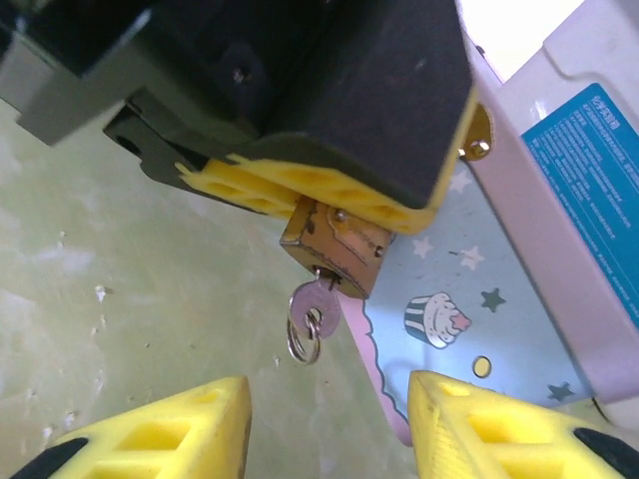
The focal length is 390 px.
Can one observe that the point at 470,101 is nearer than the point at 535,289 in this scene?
Yes

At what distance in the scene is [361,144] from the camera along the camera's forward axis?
0.06m

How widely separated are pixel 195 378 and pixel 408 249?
0.09 metres

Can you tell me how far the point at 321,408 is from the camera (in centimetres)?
16.8

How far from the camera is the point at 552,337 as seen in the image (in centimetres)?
10.5

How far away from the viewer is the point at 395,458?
17.7cm

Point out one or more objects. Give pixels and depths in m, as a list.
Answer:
- padlock (335, 246): 0.095 m

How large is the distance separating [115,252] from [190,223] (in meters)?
0.04

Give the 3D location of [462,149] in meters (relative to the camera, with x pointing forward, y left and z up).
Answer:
(0.118, -0.043, 0.028)

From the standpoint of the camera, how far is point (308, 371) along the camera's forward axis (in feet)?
0.57

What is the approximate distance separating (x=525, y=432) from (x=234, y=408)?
0.05 metres

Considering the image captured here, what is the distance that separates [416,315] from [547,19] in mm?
583

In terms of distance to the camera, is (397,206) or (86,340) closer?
(397,206)

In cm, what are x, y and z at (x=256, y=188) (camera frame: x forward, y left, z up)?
(8.7, 1.5, 1.2)

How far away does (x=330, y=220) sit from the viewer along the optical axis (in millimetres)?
93

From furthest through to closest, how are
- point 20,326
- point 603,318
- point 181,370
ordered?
point 181,370 > point 20,326 > point 603,318

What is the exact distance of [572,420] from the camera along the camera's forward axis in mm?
66

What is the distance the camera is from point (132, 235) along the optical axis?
15.7 centimetres
